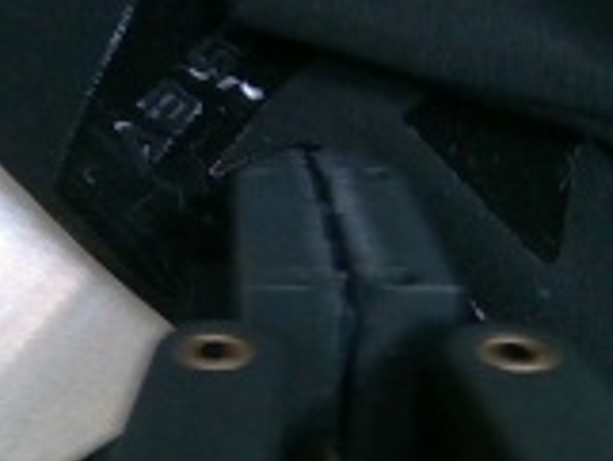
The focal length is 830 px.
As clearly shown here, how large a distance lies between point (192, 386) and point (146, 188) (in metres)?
0.040

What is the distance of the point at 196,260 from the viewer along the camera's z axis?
9.8cm

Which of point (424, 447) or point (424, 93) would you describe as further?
point (424, 93)

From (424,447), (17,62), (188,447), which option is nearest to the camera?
(188,447)

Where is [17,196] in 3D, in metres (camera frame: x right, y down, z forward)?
(-0.038, -0.005, 0.106)

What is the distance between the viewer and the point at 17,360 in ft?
0.364

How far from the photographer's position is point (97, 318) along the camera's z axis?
0.110 meters

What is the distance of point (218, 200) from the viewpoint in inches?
4.02

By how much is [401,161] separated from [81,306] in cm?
4.7

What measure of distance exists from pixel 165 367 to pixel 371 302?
0.021m

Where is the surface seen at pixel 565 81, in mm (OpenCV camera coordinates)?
(36, -21, 117)

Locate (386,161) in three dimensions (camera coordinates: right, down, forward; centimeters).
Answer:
(1.0, -0.9, 11.0)

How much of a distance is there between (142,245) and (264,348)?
0.105 ft

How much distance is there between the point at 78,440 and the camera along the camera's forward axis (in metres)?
0.110

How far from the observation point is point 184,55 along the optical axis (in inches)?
4.35

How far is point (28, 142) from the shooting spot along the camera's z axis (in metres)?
0.099

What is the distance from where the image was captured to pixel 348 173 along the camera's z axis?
0.099 meters

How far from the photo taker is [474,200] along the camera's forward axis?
110 millimetres

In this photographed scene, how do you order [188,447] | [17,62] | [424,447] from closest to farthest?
[188,447] < [424,447] < [17,62]

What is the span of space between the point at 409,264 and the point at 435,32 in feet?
0.155

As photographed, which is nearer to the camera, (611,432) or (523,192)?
(611,432)

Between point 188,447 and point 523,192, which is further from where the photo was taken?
point 523,192

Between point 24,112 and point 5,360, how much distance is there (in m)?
0.034
